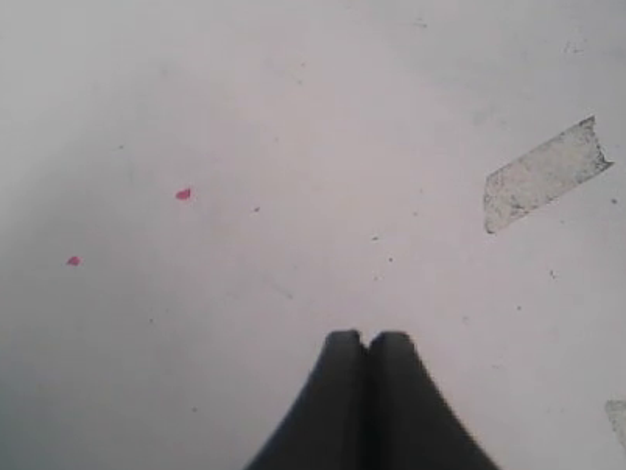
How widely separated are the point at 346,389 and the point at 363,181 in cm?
21.3

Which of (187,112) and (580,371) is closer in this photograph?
(580,371)

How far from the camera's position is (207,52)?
0.352 metres

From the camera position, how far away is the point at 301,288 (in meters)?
0.306

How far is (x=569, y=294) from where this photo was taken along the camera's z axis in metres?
0.262

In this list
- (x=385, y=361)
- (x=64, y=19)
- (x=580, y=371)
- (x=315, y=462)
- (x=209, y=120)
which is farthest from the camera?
(x=64, y=19)

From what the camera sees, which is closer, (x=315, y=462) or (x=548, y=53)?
(x=315, y=462)

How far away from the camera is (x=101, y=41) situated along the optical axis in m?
0.380

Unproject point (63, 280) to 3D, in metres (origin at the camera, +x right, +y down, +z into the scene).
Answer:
(-0.112, 0.020, 0.356)

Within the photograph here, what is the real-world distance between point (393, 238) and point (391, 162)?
3.1 cm

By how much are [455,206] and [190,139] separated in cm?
12.7

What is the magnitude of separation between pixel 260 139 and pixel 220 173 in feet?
0.076

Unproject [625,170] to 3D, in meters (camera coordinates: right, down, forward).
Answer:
(0.109, -0.023, 0.263)

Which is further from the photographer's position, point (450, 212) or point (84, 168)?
point (84, 168)

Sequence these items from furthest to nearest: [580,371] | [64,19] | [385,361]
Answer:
[64,19] > [580,371] > [385,361]

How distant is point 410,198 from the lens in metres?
0.295

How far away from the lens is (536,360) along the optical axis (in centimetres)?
26.3

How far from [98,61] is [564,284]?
0.245 metres

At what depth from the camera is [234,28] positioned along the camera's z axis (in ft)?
1.146

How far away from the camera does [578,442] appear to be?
25.2 cm

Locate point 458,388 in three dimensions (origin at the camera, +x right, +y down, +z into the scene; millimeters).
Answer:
(51, 54, 272)

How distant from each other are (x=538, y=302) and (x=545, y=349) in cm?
1.6

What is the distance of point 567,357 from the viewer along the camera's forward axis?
259 mm
